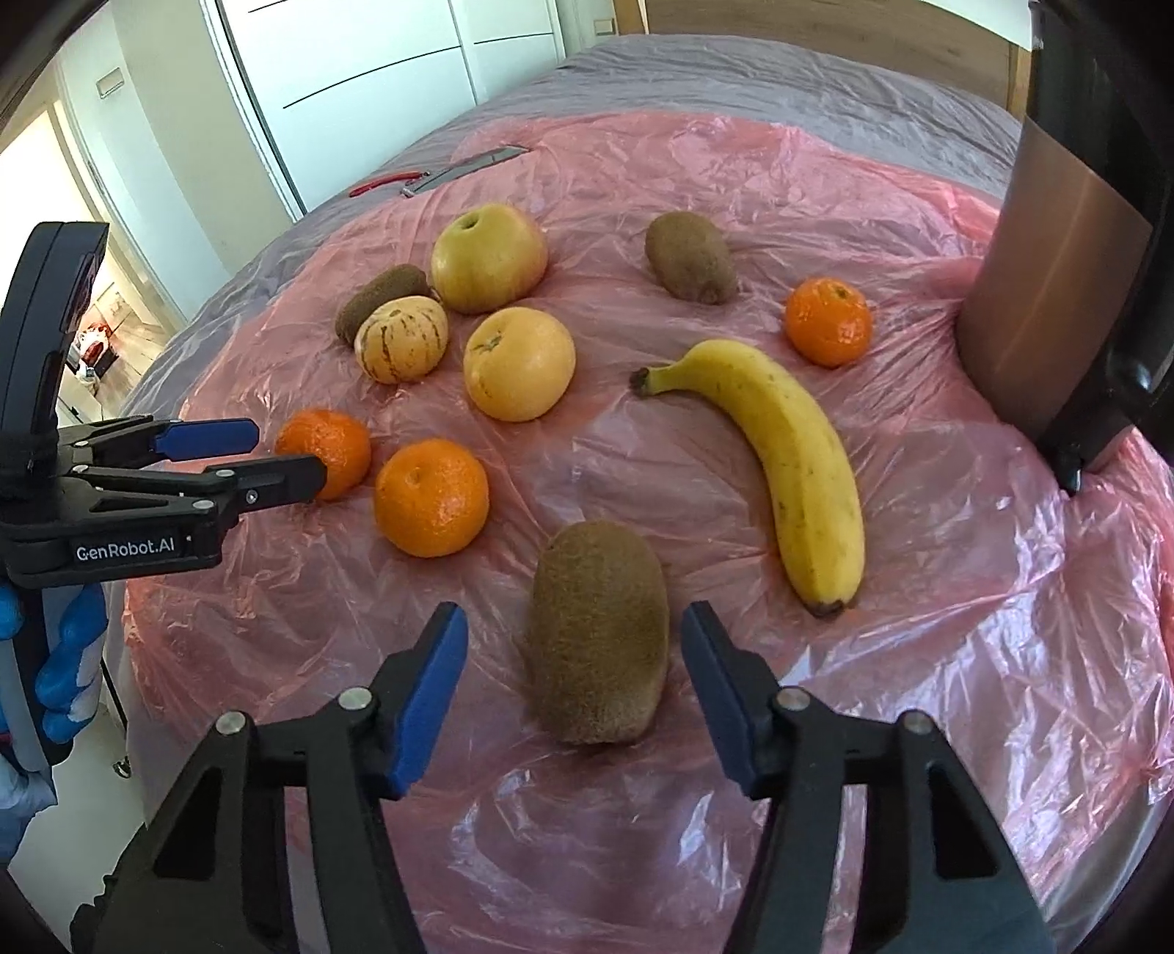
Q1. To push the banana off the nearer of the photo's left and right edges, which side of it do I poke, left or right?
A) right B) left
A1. B) left

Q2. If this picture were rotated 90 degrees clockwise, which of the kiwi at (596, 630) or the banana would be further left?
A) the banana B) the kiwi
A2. B) the kiwi

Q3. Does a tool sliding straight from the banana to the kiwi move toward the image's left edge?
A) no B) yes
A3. B) yes

